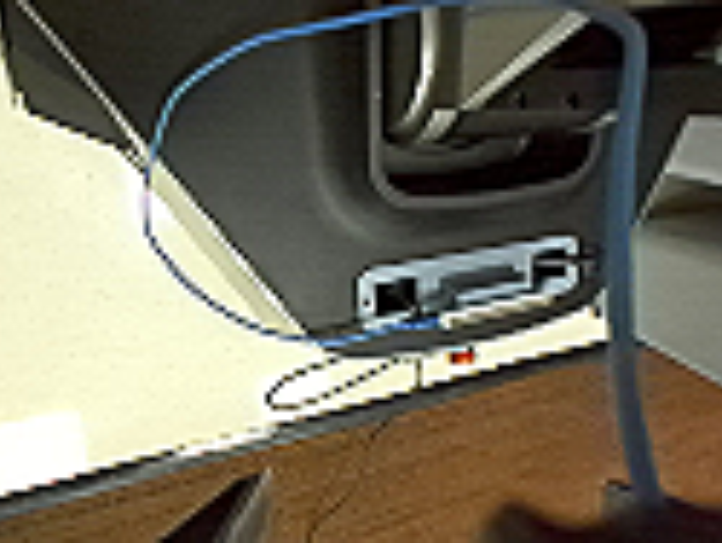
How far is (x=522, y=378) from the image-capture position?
3.515 ft

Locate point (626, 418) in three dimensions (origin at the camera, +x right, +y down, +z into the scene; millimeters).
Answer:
(92, 51, 185)

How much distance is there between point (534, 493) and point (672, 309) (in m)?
0.436

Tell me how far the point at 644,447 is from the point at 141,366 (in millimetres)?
671

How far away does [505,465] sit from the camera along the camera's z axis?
102.2 cm

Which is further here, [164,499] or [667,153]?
[164,499]

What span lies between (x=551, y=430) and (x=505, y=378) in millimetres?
161

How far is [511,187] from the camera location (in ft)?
1.406

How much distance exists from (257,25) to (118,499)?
0.730 m

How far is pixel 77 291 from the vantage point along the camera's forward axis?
0.654 metres

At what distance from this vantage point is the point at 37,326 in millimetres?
650

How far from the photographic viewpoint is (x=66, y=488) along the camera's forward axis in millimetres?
750

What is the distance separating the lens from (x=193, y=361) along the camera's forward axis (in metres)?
0.740

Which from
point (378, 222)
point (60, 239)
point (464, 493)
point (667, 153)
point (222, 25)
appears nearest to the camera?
point (222, 25)

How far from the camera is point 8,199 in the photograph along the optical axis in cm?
59.8

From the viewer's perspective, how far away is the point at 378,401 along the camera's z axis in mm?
928

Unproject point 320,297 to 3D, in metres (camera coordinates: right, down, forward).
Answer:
(-0.032, 0.020, 0.408)

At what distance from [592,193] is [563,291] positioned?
0.095 metres

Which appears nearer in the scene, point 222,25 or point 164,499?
point 222,25

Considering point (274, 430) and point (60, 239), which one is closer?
point (60, 239)

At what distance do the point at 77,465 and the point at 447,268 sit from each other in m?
0.612

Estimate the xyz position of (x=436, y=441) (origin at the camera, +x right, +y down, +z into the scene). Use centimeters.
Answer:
(13.8, 31.5, 97.2)

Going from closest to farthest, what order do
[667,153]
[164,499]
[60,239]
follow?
[667,153] → [60,239] → [164,499]
